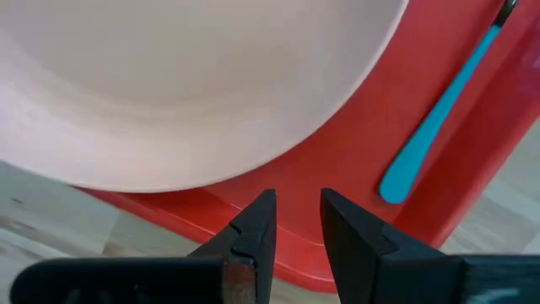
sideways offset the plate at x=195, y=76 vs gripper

5.6 centimetres to the left.

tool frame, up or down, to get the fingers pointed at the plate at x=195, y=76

Up.

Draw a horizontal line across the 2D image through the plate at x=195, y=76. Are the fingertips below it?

Yes.

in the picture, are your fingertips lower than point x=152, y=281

No.

